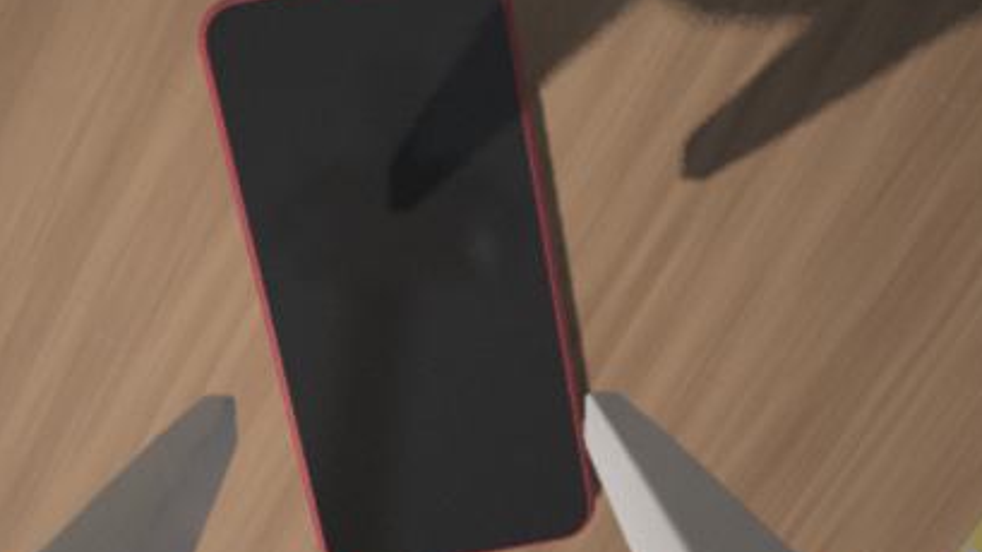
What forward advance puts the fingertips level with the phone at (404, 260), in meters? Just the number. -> 0.053
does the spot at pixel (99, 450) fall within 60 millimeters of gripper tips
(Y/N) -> N
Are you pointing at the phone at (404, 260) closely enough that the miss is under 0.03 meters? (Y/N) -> Y
